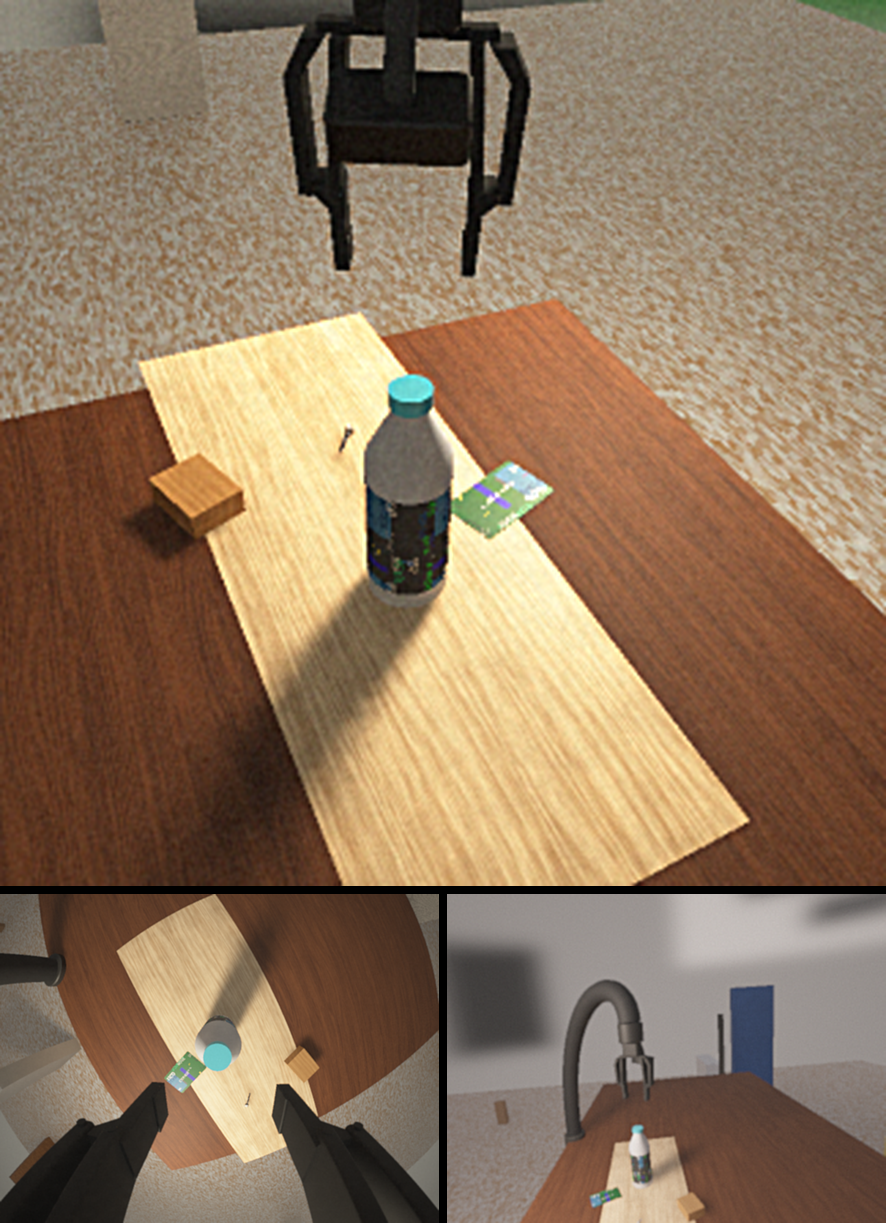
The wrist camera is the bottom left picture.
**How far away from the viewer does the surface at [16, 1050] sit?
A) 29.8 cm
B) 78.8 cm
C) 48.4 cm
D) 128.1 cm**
D

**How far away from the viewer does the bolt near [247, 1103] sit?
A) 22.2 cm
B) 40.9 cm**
B

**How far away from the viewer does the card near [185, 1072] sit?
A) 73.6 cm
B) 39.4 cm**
B

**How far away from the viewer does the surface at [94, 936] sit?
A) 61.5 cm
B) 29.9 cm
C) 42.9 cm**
B

